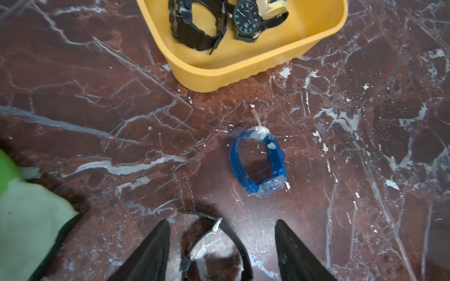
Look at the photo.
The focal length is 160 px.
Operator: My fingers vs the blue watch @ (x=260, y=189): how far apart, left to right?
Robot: 1.5 in to the right
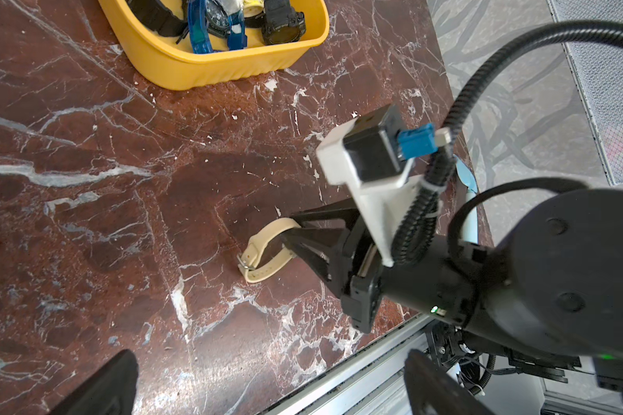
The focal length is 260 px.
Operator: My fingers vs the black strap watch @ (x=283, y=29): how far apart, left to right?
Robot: 0.5 in to the right
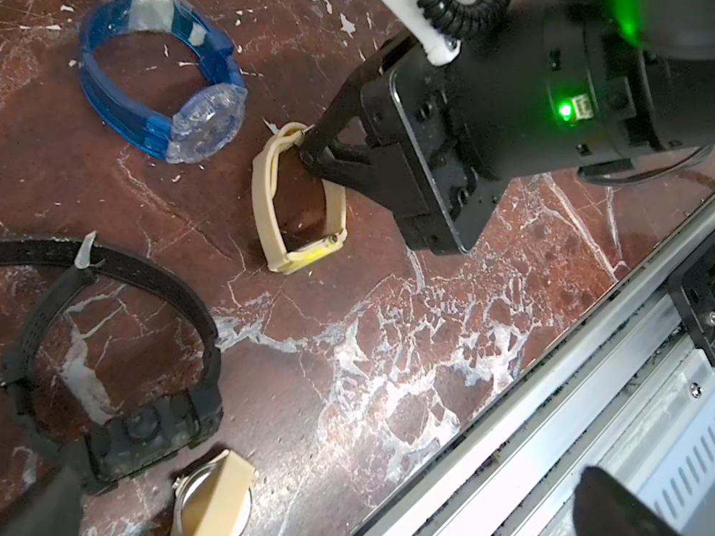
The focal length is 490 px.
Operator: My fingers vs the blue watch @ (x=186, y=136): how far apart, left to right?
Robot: 2.4 in to the left
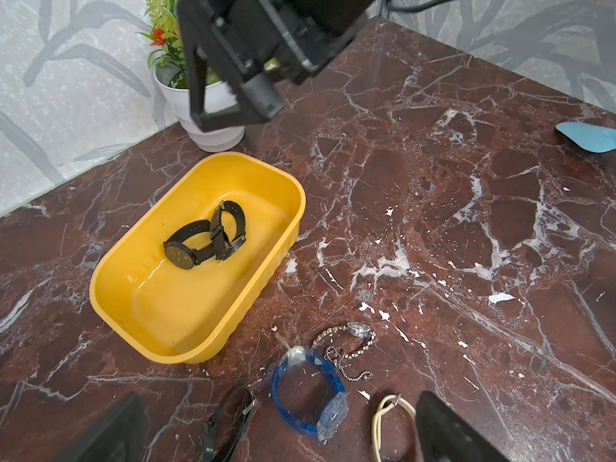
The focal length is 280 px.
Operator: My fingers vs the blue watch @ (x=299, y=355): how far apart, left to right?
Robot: 0.7 in to the right
